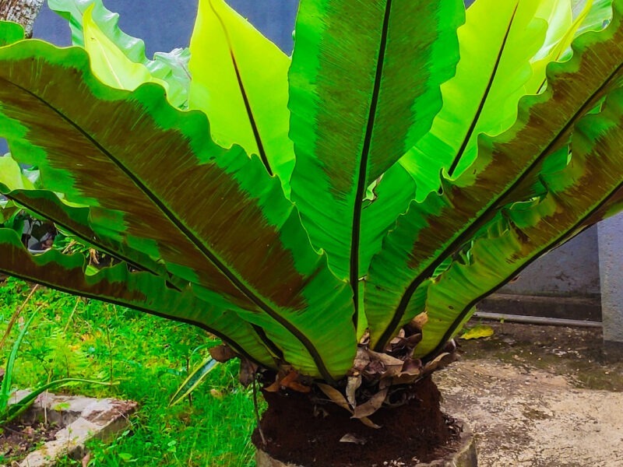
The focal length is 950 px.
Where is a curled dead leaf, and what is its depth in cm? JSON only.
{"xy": [385, 364], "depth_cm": 140.8}
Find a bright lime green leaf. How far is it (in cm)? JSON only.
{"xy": [113, 59], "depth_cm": 151.3}
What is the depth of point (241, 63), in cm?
134.5
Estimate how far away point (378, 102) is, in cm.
122.6
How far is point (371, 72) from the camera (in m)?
1.200
